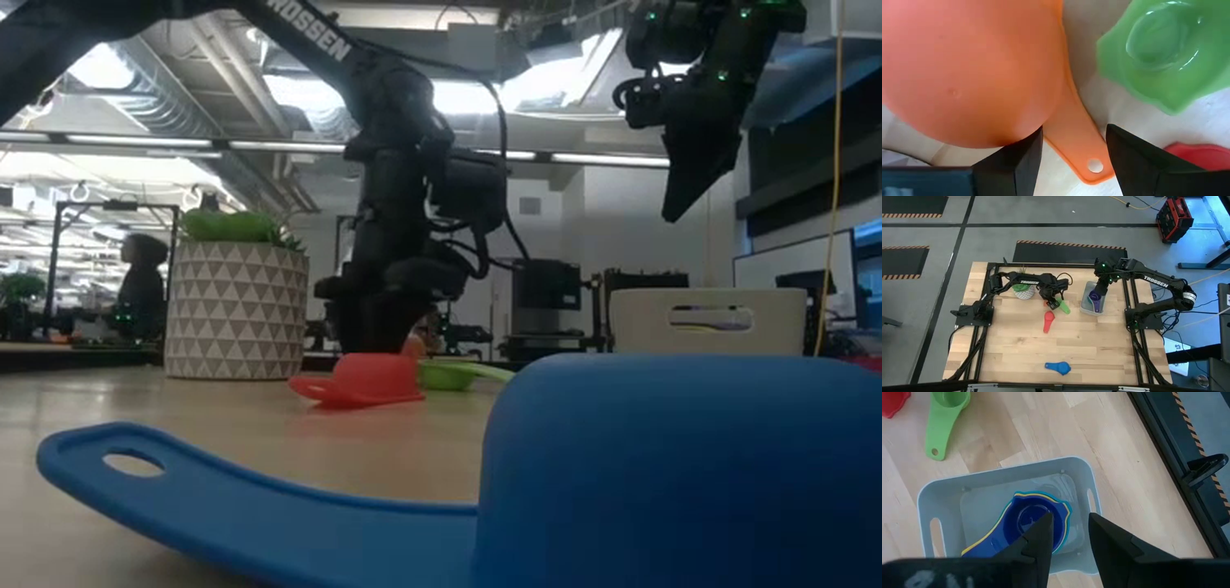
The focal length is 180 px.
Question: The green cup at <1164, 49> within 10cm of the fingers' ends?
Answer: yep

